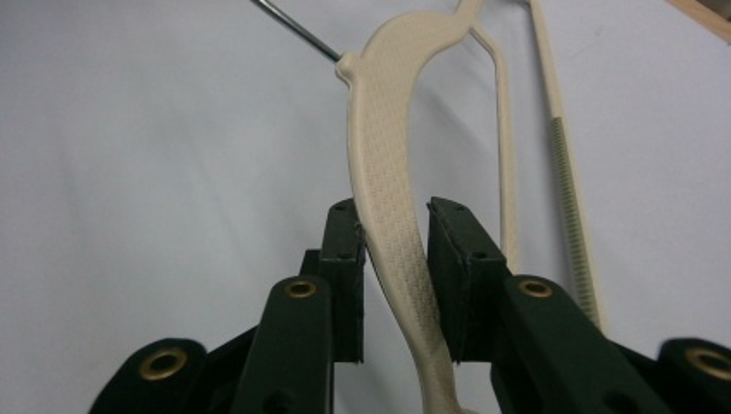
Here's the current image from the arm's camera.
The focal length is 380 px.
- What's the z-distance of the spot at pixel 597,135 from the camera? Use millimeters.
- About 203 millimeters
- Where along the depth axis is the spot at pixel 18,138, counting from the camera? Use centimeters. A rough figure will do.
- About 15 centimeters
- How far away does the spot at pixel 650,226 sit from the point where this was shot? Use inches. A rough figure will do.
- About 7 inches
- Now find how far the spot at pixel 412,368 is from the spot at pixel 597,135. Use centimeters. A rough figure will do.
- About 16 centimeters
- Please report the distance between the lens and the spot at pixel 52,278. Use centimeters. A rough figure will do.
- About 13 centimeters
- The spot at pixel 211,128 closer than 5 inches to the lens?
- No
